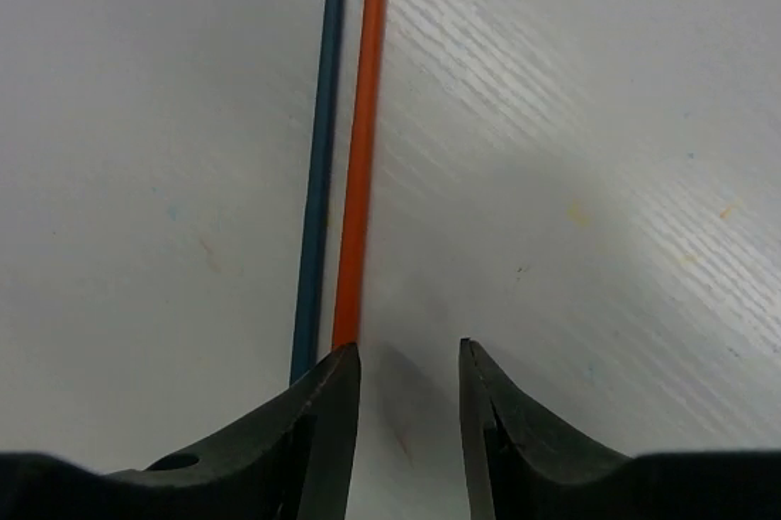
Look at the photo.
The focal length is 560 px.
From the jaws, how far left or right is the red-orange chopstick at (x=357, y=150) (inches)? Left by 0.6 in
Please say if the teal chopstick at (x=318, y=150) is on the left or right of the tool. Left
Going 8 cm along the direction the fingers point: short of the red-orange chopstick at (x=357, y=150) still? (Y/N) N
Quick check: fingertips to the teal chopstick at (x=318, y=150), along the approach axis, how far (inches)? 2.0 in
